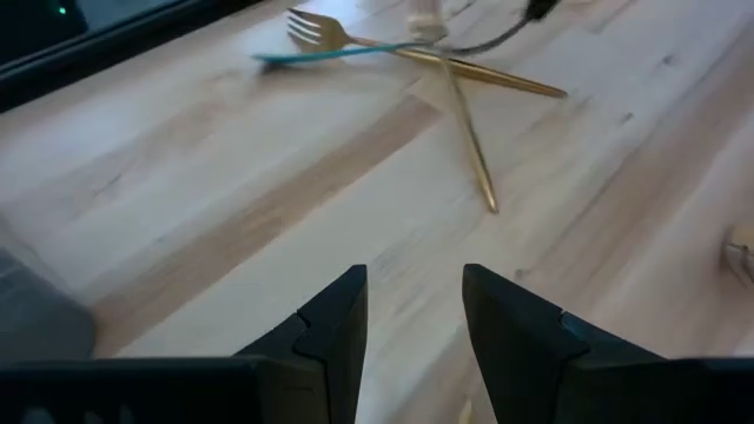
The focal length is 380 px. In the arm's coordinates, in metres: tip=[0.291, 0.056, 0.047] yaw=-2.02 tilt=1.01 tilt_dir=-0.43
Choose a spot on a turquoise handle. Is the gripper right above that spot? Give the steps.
Turquoise handle: pixel (271, 58)
Spot straight below the gripper: (410, 350)
Error right in the image ≈ -0.096 m
Error up in the image ≈ 0.225 m
Image right, in the arm's axes = (cos(yaw), sin(yaw)) = (cos(-2.02), sin(-2.02)) = (-0.434, -0.901)
Image up, in the arm's axes = (-sin(yaw), cos(yaw)) = (0.901, -0.434)
Move = error right × image right + error up × image up = -0.096 × (-0.434, -0.901) + 0.225 × (0.901, -0.434) = (0.244, -0.011) m
New position = tip + move = (0.291, 0.056) + (0.244, -0.011) = (0.535, 0.045) m
Distance to move = √(0.244² + (-0.011)²) = 0.244 m
Lined up (within 0.02 m)? 0.244 ≥ 0.02, so no
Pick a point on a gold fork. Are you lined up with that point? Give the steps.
Gold fork: pixel (318, 33)
Spot straight below the gripper: (410, 350)
Error right in the image ≈ -0.058 m
Error up in the image ≈ 0.235 m
Image right, in the arm's axes = (cos(yaw), sin(yaw)) = (cos(-2.02), sin(-2.02)) = (-0.434, -0.901)
Image up, in the arm's axes = (-sin(yaw), cos(yaw)) = (0.901, -0.434)
Move = error right × image right + error up × image up = -0.058 × (-0.434, -0.901) + 0.235 × (0.901, -0.434) = (0.237, -0.050) m
New position = tip + move = (0.291, 0.056) + (0.237, -0.050) = (0.528, 0.006) m
Distance to move = √(0.237² + (-0.050)²) = 0.242 m
Lined up (within 0.02 m)? 0.242 ≥ 0.02, so no
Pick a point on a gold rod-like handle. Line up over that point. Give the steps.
Gold rod-like handle: pixel (467, 70)
Spot straight below the gripper: (410, 350)
Error right in the image ≈ 0.049 m
Error up in the image ≈ 0.193 m
Image right, in the arm's axes = (cos(yaw), sin(yaw)) = (cos(-2.02), sin(-2.02)) = (-0.434, -0.901)
Image up, in the arm's axes = (-sin(yaw), cos(yaw)) = (0.901, -0.434)
Move = error right × image right + error up × image up = 0.049 × (-0.434, -0.901) + 0.193 × (0.901, -0.434) = (0.153, -0.128) m
New position = tip + move = (0.291, 0.056) + (0.153, -0.128) = (0.444, -0.072) m
Distance to move = √(0.153² + (-0.128)²) = 0.199 m
Lined up already (within 0.02 m)? 0.199 ≥ 0.02, so no
